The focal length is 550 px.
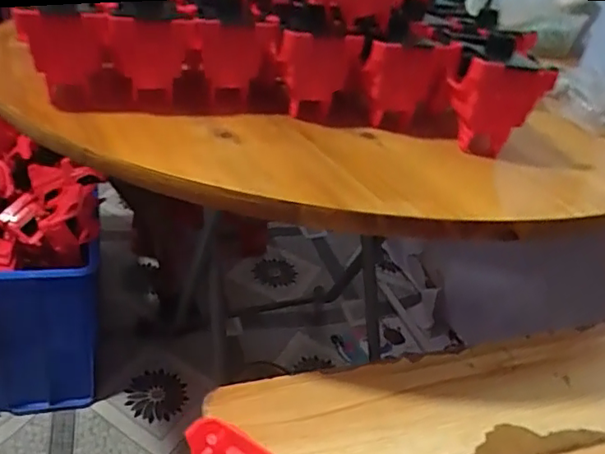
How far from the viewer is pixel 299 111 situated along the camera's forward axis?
618 millimetres

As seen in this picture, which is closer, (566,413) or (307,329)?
(566,413)

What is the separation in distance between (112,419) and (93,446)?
6.8cm

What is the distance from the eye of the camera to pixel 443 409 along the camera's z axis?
0.503 meters

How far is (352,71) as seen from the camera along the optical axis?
59.3cm

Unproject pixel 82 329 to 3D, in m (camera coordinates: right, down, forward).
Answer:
(-0.417, 0.194, 1.017)

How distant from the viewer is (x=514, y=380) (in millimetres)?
550

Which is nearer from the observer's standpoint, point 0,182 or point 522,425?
point 522,425

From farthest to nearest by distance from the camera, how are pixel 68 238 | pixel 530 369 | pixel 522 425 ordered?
1. pixel 68 238
2. pixel 530 369
3. pixel 522 425

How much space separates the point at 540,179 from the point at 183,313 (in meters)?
0.881

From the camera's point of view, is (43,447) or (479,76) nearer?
(479,76)

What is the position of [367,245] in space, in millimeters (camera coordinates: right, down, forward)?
(127, 37, 1101)

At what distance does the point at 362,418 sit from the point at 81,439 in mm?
754

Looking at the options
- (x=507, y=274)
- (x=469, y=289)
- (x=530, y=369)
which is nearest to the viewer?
(x=530, y=369)

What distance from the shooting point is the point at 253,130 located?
532 millimetres

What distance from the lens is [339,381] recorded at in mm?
513

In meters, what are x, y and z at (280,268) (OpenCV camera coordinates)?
(-0.064, 0.121, 1.600)

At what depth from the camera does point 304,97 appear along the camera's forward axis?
2.003 ft

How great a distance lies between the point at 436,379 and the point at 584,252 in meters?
0.759

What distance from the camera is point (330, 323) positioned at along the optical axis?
140.3cm

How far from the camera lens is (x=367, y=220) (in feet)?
1.418

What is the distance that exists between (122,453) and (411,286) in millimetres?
933

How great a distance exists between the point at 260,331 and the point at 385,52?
913mm
